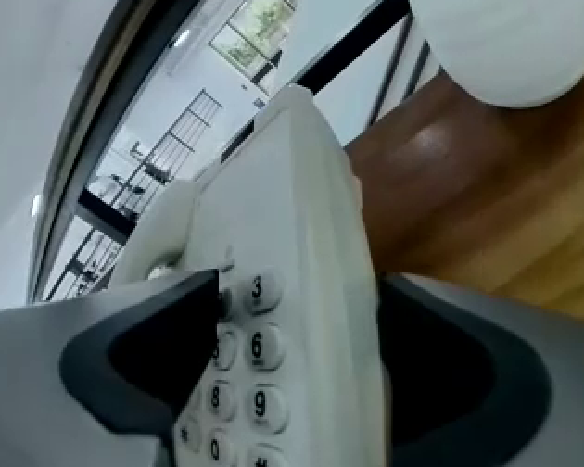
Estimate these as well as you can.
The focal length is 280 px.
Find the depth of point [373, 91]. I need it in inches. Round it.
About 63 in.

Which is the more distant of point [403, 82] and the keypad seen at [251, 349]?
Point [403, 82].

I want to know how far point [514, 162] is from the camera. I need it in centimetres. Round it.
About 13 cm.

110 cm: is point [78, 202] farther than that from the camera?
No.

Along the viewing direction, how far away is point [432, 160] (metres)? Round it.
About 0.18 m.

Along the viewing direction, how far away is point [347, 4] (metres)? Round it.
About 1.24 m.

